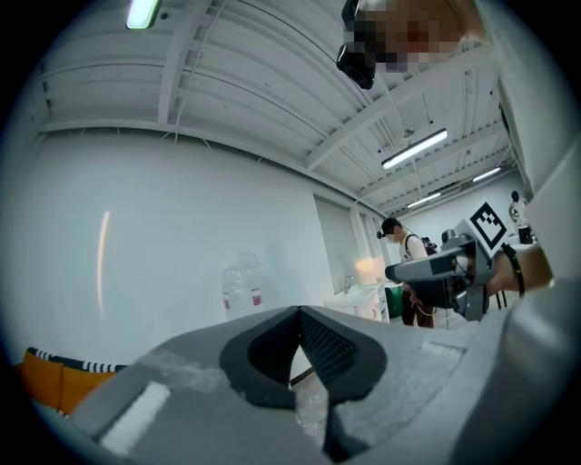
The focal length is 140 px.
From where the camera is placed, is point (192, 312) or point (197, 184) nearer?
point (192, 312)

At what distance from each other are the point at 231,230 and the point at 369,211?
12.161ft

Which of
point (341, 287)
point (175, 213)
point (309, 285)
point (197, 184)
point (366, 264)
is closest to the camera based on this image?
point (175, 213)

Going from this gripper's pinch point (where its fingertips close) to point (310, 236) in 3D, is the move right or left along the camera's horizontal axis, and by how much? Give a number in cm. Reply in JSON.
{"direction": "right", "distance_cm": 22.1}

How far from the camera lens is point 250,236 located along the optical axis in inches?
50.24

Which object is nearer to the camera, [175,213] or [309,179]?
[175,213]

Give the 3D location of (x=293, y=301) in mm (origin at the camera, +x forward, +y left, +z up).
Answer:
(1322, -12, -695)

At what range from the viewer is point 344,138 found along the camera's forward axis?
141.5 cm

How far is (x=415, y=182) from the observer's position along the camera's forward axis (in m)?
2.69

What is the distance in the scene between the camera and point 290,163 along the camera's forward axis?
5.756 feet

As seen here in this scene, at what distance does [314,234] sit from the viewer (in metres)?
1.85

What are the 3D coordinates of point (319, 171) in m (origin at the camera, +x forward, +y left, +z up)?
(2.162, -0.446, 1.056)

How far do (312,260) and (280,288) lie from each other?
566mm

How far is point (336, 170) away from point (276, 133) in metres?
1.27

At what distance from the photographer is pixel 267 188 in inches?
63.23

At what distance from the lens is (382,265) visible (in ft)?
10.26

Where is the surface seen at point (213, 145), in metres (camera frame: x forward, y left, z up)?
(1.320, 0.921, 1.037)

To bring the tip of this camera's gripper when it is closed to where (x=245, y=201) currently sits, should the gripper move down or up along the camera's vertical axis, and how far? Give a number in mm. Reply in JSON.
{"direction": "up", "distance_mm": 398}

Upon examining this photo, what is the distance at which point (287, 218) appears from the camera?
5.400ft

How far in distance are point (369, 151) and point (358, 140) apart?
1.147ft

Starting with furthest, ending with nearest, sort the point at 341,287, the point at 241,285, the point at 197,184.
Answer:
1. the point at 341,287
2. the point at 197,184
3. the point at 241,285

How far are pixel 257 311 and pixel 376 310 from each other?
4.891 ft

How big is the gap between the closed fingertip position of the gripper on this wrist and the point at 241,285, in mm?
742

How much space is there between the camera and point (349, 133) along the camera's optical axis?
1353 mm

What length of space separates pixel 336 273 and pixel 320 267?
56.5 centimetres

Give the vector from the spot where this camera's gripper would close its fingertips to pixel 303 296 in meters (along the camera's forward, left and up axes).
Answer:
(1.306, -0.114, -0.626)

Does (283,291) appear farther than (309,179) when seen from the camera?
No
